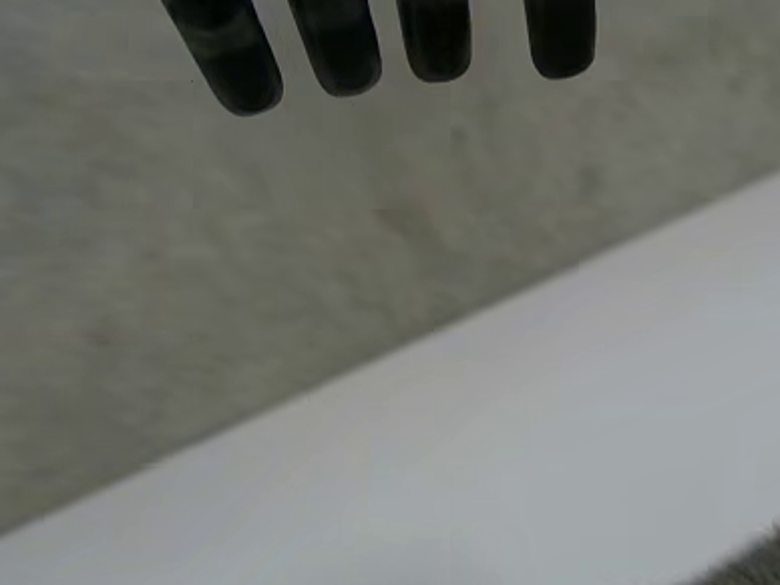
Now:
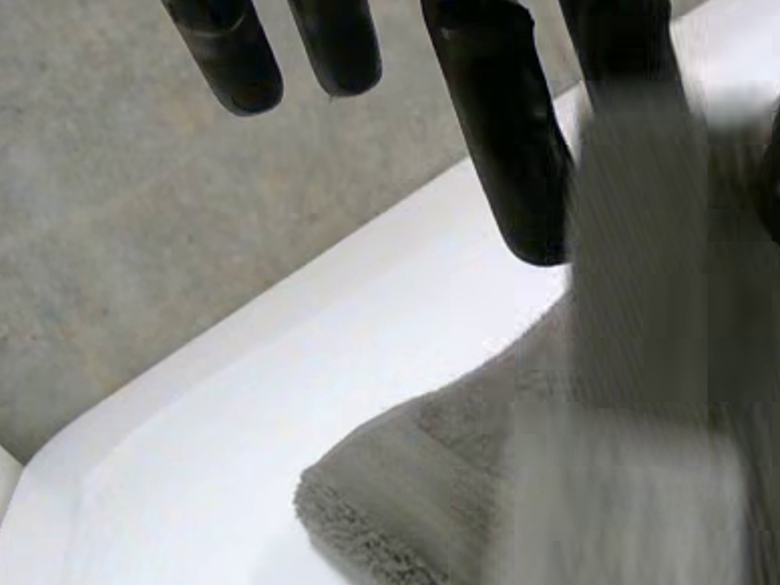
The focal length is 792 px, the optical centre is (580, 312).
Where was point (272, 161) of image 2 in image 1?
[4, 405]
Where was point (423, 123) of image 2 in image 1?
[210, 375]
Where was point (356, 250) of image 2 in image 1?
[81, 528]
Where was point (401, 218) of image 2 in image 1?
[150, 491]
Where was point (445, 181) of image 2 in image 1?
[219, 448]
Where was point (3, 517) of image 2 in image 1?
out of view
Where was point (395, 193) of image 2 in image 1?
[159, 451]
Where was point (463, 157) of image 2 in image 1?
[253, 416]
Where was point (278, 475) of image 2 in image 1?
out of view
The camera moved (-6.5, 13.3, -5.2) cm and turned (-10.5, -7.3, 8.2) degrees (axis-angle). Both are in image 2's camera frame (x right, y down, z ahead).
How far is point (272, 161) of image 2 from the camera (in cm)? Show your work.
Match in image 1: (4, 405)
Lens distortion: small
Without the rotation = (4, 405) rotated by (10.5, 7.3, -8.2) degrees = (159, 325)
Parallax in y = 325 - 161 = 164 px
Pixels from centre = 325 - 312 = 13 px
Depth = (focal length · move down - pixels from centre · move ahead) / parallax = (792 · 13.3 - 13 · (-5.2)) / 164 = (10533.6 - (-67.6)) / 164 = 10601.2 / 164 = 64.6 cm
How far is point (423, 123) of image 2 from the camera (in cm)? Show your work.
Match in image 1: (210, 375)
Lens distortion: small
Without the rotation = (210, 375) rotated by (10.5, 7.3, -8.2) degrees = (329, 273)
Parallax in y = 273 - 123 = 150 px
Pixels from centre = 273 - 312 = -39 px
Depth = (focal length · move down - pixels from centre · move ahead) / parallax = (792 · 13.3 - (-39) · (-5.2)) / 150 = (10533.6 - 202.8) / 150 = 10330.8 / 150 = 68.9 cm
